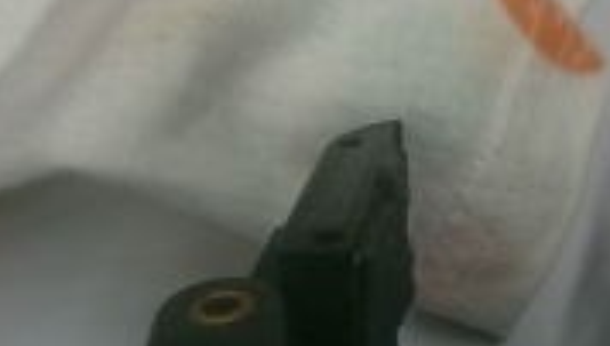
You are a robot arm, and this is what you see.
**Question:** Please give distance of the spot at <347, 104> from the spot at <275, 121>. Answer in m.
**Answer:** 0.010 metres

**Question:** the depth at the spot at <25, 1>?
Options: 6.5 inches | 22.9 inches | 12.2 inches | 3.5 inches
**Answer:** 6.5 inches

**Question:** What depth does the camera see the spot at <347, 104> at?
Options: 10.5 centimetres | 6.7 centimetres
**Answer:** 10.5 centimetres

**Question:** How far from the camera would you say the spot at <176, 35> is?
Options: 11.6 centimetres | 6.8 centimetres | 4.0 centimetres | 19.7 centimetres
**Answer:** 11.6 centimetres

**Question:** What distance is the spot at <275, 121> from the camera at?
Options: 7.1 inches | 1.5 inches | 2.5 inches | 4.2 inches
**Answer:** 4.2 inches

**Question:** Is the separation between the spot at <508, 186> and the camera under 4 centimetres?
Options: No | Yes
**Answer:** No

